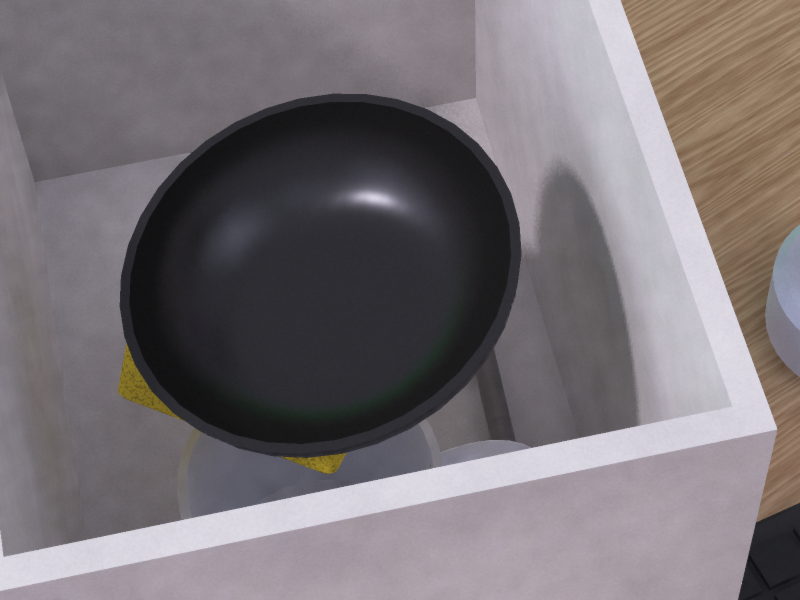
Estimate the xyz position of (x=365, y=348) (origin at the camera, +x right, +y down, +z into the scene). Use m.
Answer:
(-0.010, 0.014, 0.615)

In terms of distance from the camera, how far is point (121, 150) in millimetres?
830

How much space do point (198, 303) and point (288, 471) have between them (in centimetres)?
12.9

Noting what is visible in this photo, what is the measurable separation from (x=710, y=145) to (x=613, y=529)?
33.0 centimetres

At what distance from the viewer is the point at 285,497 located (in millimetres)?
747

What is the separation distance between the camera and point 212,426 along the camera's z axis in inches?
22.94

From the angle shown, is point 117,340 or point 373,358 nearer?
point 373,358

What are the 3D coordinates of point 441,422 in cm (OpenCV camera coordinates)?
(1.5, 4.5, 76.6)

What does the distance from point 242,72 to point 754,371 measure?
1.115 ft

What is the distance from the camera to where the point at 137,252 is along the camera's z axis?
61.7 cm

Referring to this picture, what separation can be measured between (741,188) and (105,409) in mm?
265

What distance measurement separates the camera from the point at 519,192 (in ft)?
2.578

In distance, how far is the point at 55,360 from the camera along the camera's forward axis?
2.506ft

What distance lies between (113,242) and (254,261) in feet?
0.630

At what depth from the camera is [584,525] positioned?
53.2cm

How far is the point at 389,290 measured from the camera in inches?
24.53

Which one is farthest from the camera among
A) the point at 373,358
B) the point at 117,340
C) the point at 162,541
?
the point at 117,340

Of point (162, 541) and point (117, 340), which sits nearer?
point (162, 541)

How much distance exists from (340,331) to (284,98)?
0.740 ft

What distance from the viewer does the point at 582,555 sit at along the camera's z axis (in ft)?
1.794

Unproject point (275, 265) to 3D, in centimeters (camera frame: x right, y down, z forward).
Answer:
(-3.8, -1.1, 63.6)

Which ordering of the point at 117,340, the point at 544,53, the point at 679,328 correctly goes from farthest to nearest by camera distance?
1. the point at 117,340
2. the point at 544,53
3. the point at 679,328
